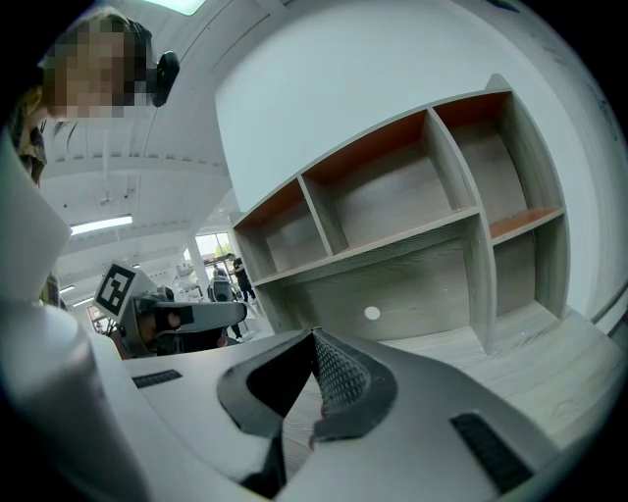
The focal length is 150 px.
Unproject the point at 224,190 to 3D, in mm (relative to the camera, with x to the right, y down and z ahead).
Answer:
(-1767, -1222, 2520)

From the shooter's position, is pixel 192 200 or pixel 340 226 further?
pixel 192 200

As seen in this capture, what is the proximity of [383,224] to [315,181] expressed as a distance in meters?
0.219

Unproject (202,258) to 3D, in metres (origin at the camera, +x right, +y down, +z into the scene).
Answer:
(-2.879, 0.145, 3.289)

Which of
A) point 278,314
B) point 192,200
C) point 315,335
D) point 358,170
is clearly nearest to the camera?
point 315,335

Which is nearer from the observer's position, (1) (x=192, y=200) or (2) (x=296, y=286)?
(2) (x=296, y=286)

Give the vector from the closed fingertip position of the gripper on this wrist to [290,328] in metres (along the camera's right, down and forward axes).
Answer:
(-0.085, 0.248, 0.435)

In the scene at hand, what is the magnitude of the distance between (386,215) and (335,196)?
0.160 m

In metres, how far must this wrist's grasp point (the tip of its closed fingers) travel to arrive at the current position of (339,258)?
0.218

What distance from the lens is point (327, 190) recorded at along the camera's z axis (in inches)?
16.99

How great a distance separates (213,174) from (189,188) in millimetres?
577

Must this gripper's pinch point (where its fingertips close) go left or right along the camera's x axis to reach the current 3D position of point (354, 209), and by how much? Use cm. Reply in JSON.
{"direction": "right", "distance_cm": 12.4}

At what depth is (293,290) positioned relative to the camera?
22.35 inches

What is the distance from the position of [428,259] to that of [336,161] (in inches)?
13.52

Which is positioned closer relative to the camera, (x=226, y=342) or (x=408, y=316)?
(x=226, y=342)

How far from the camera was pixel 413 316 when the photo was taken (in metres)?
0.377

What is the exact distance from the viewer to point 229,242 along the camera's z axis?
3.642 meters

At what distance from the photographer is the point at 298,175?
32.2 centimetres

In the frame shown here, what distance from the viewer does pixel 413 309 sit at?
375mm

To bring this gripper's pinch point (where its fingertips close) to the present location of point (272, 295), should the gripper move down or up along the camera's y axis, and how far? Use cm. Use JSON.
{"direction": "down", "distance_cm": 10.6}

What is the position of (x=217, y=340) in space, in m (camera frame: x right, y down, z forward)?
(-0.125, 0.114, 0.155)

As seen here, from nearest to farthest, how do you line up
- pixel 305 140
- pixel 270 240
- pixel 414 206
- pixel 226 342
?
pixel 226 342 < pixel 414 206 < pixel 305 140 < pixel 270 240

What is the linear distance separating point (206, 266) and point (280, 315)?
3851 millimetres

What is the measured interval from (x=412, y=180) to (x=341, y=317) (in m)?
0.478

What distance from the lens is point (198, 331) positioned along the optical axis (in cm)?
13.2

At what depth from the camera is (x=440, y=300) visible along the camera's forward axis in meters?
0.333

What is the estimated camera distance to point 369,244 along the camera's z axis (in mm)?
279
